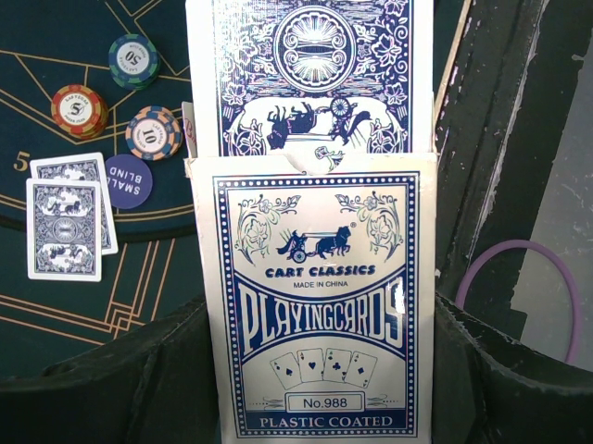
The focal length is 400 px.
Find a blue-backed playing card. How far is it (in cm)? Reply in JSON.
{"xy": [64, 201], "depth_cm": 34.1}
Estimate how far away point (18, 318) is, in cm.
34.9
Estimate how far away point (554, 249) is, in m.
0.36
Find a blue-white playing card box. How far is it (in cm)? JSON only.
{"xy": [312, 166], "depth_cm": 10.7}
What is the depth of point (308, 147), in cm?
10.8
